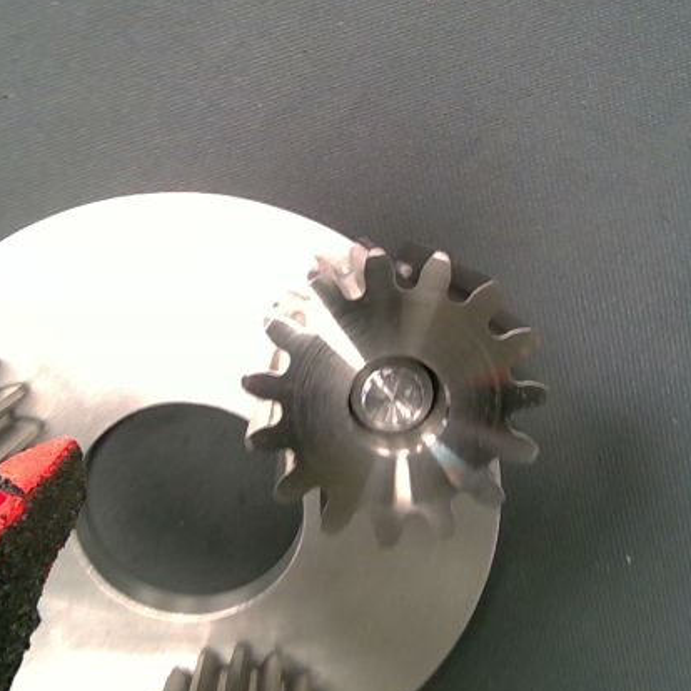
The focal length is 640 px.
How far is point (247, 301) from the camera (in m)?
0.134
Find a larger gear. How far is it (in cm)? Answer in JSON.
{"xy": [396, 393], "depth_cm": 10.6}
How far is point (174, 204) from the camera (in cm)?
13.0
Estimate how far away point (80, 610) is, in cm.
14.5
